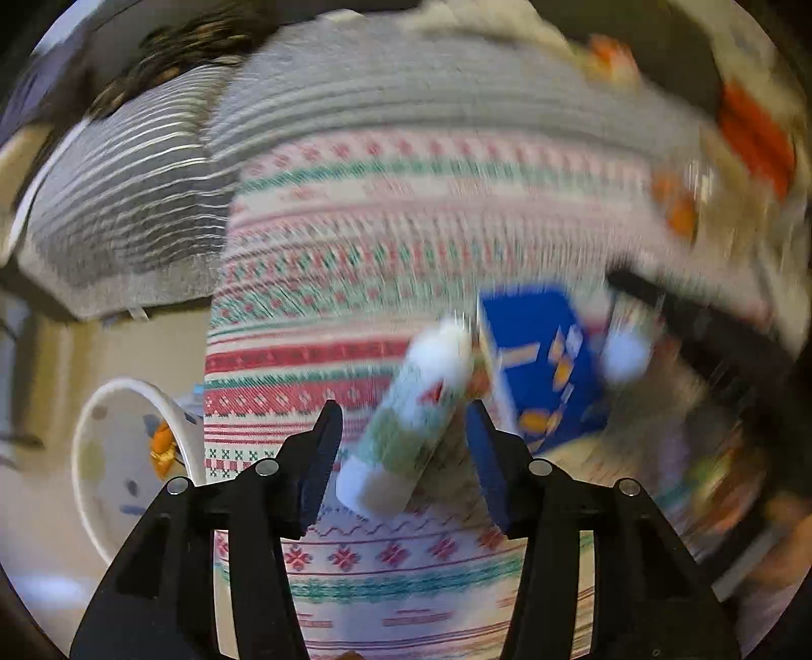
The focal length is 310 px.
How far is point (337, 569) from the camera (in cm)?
13.9
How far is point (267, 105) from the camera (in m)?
0.24
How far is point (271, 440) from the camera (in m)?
0.17
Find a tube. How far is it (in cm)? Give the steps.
Position in the image: (411, 421)
Edge pixels: (382, 399), (443, 435)
Size in the image = sqrt((443 - 382)^2 + (435 - 399)^2) = 71 px
Physical size: about 3.5 cm
Distance from the camera = focal length * physical size / size in the image = 310 * 3.5 / 71 = 15.3 cm
